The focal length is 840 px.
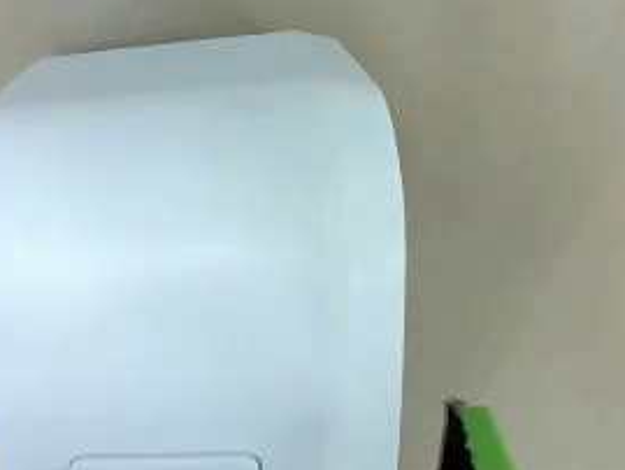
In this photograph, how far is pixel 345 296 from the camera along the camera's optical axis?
0.291 feet

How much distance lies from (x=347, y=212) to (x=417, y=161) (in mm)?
74

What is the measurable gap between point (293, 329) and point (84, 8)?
7.9 centimetres

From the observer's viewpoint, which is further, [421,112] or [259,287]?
[421,112]

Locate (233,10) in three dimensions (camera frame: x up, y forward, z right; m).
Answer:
(0.039, 0.143, -0.013)

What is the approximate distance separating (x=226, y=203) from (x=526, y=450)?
0.129 meters

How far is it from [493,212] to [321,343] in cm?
8.4

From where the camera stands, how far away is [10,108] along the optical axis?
91 mm

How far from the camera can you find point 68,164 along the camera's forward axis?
86mm

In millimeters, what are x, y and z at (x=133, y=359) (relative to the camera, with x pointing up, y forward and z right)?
(-13, 88, -19)

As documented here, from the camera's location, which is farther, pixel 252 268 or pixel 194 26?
pixel 194 26

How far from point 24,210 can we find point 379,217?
0.037 metres

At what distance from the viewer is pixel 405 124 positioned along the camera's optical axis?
0.155 meters

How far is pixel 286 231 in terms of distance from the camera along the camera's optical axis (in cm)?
8.6

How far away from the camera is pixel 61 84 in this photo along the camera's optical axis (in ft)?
0.333

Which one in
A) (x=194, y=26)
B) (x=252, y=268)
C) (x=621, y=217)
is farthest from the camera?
(x=621, y=217)

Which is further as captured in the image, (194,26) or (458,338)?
(458,338)

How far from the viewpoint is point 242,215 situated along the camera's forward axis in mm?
85

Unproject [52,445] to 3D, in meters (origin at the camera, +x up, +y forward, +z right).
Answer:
(-0.024, 0.091, -0.029)

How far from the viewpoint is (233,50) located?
11.6 cm

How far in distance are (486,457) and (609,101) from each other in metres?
0.073

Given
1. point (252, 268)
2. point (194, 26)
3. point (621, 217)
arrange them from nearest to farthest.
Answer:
point (252, 268) < point (194, 26) < point (621, 217)

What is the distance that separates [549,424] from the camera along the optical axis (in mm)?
186
